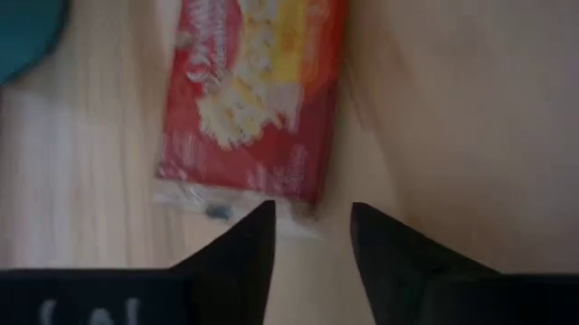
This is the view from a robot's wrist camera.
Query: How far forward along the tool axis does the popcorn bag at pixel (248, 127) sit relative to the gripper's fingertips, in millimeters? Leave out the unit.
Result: 29
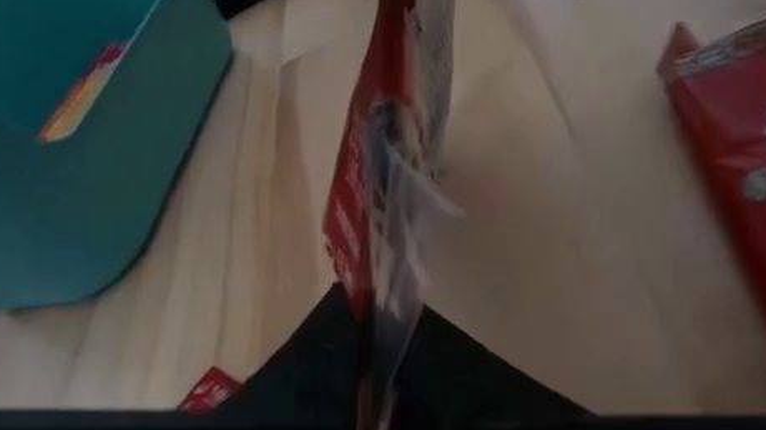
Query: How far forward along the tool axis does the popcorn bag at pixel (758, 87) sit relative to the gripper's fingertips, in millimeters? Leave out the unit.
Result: 70
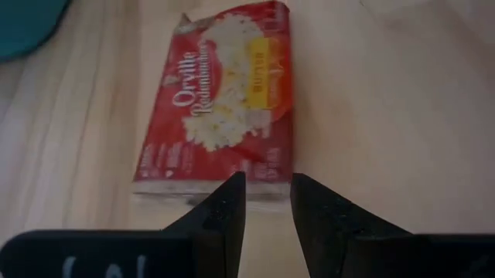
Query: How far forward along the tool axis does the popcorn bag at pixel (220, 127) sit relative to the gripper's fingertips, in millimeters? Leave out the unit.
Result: 57
